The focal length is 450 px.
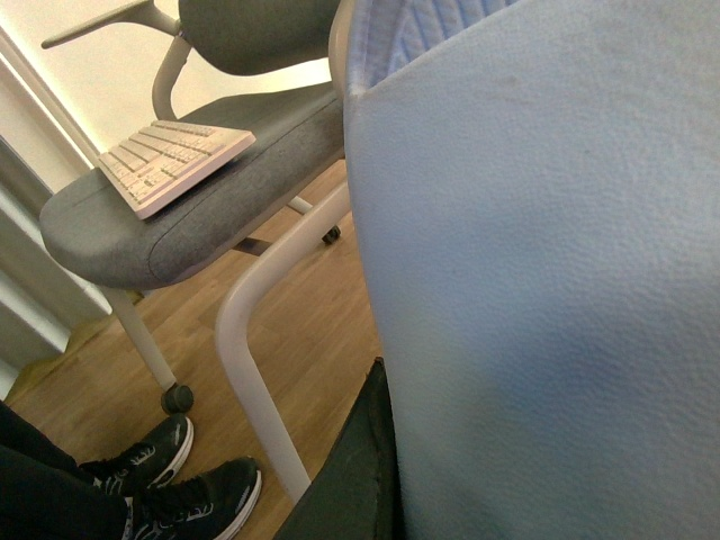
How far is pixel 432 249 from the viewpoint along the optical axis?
6.4cm

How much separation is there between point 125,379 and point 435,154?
106.1 centimetres

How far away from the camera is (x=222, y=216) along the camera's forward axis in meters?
0.41

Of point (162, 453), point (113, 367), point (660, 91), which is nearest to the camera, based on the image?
point (660, 91)

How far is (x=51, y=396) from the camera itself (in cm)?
102.1

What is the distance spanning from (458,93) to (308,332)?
35.14 inches

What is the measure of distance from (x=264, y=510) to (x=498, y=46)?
0.75 meters

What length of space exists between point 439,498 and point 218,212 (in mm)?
381

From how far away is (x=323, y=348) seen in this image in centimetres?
88.1

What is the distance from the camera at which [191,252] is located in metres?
0.40

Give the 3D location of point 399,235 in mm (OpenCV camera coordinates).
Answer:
(6, -6, 67)

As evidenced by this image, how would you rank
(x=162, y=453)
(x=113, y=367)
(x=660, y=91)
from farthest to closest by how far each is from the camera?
(x=113, y=367), (x=162, y=453), (x=660, y=91)

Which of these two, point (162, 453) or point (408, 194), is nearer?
point (408, 194)

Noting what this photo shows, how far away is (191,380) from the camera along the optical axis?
3.095ft

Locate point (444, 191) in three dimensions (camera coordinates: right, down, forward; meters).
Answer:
(0.012, -0.012, 0.063)

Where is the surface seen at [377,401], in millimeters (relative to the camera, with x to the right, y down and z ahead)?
(3, 18, 65)

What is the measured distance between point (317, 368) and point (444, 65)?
812 mm

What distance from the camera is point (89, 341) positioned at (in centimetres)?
114.6

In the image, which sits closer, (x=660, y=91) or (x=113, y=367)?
(x=660, y=91)

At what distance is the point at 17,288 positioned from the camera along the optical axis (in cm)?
109.0

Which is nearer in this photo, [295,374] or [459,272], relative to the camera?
[459,272]

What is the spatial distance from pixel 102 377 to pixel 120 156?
0.62m

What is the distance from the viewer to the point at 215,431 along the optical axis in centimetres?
80.7
